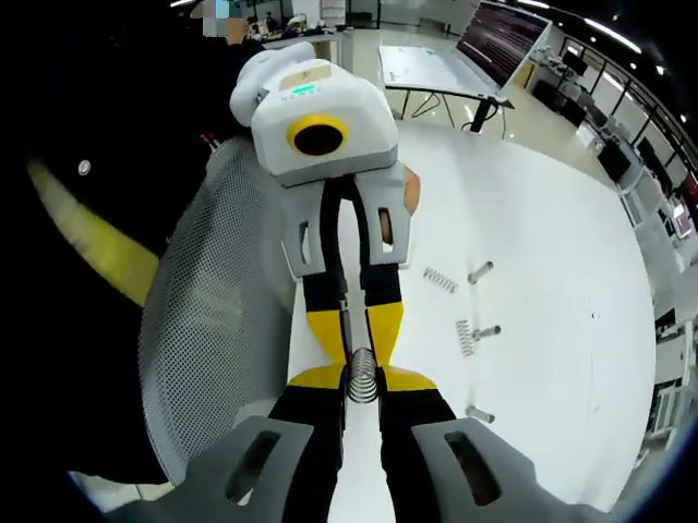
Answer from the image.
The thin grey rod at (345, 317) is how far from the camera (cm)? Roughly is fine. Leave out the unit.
14
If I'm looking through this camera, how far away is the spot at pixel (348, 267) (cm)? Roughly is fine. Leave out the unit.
33
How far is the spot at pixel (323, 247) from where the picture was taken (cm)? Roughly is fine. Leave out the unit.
14
